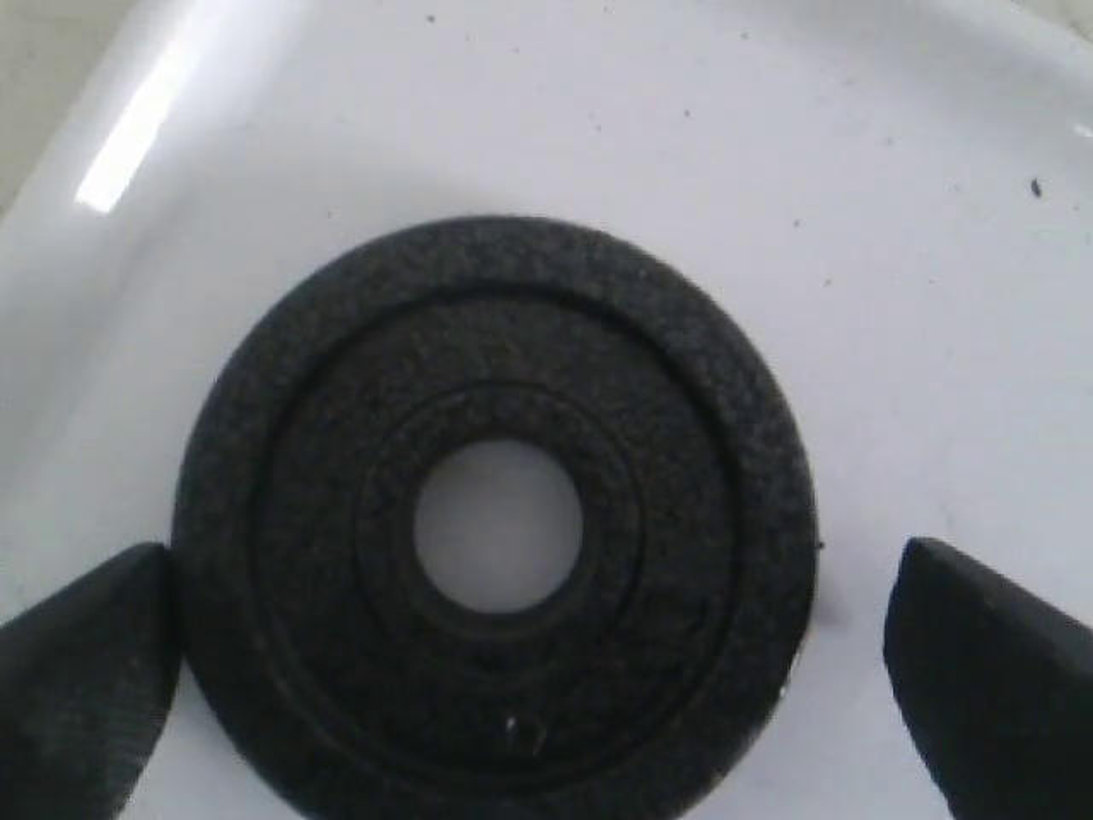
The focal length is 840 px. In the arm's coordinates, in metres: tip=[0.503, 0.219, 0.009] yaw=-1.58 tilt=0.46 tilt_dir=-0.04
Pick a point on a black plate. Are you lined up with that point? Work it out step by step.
Black plate: at (497, 523)
Where the gripper would land: (539, 597)
Gap right in the picture ≈ -0.007 m
Gap up in the picture ≈ 0.010 m
Picture right, in the arm's axes = (cos(yaw), sin(yaw)) = (cos(-1.58), sin(-1.58)) = (-0.009, -1.000)
Picture up, in the arm's axes = (-sin(yaw), cos(yaw)) = (1.000, -0.009)
Move = gap right · picture right + gap up · picture up = -0.007 · (-0.009, -1.000) + 0.010 · (1.000, -0.009) = (0.010, 0.007) m
New position = tip + move = (0.503, 0.219) + (0.010, 0.007) = (0.513, 0.226) m
Distance to move = √(0.010² + 0.007²) = 0.012 m
Lined up (within 0.02 m)? 0.012 < 0.02, so yes
